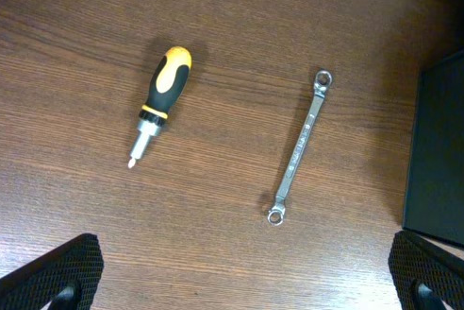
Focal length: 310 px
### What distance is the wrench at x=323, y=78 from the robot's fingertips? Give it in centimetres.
27 cm

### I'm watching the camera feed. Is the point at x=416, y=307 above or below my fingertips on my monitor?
below

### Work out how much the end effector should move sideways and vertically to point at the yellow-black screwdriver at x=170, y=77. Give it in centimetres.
7 cm to the left; 0 cm up

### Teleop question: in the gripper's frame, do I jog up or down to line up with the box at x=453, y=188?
down

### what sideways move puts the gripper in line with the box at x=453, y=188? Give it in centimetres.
19 cm to the right

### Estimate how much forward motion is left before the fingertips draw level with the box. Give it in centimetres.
16 cm

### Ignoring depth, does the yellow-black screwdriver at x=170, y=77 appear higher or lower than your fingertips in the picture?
higher

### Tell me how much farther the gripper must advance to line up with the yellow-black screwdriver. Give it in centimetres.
20 cm

